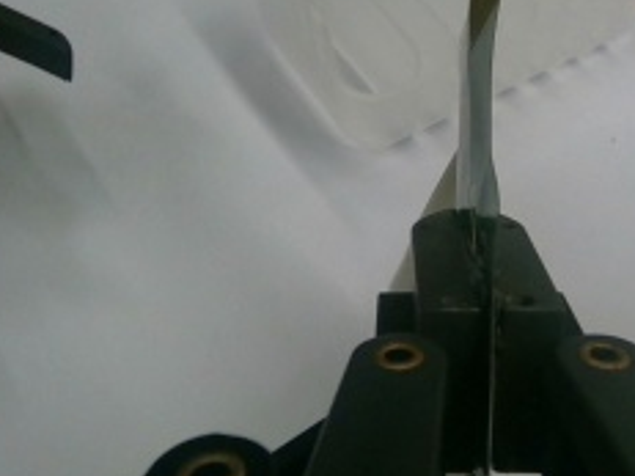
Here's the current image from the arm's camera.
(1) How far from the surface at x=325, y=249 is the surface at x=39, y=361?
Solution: 5.3 in
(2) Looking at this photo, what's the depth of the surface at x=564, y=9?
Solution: 11.9 in
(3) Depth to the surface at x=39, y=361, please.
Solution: 11.3 in
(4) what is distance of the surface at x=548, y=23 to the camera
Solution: 12.0 in
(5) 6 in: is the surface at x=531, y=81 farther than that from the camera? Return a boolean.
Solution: true
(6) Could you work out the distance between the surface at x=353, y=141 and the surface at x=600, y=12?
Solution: 6.4 in
